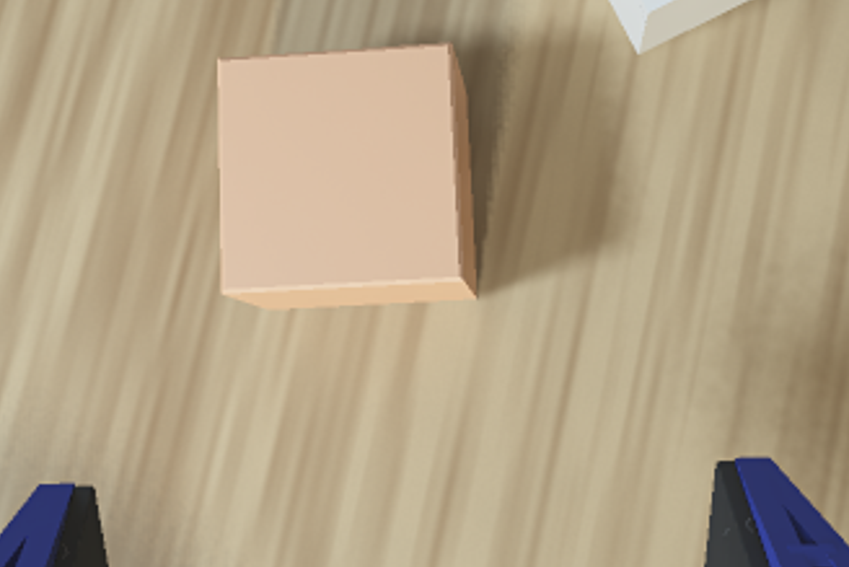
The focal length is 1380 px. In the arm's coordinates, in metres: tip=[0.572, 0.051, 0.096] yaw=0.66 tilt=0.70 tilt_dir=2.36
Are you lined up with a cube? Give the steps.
Cube: pixel (345, 177)
Where the gripper would land if lowered vertically: (470, 477)
Error right in the picture: about -0.015 m
Error up in the picture: about 0.049 m
Picture right, in the arm's axes = (cos(yaw), sin(yaw)) = (cos(0.66), sin(0.66)) = (0.790, 0.613)
Picture up, in the arm's axes = (-sin(yaw), cos(yaw)) = (-0.613, 0.790)
Move = error right * picture right + error up * picture up = -0.015 * (0.790, 0.613) + 0.049 * (-0.613, 0.790) = (-0.042, 0.030) m
Goal = tip + move = (0.572, 0.051) + (-0.042, 0.030) = (0.530, 0.081) m
Distance to move = sqrt((-0.042)^2 + 0.030^2) = 0.052 m
Lined up (within 0.02 m)? 0.052 >= 0.02, so no
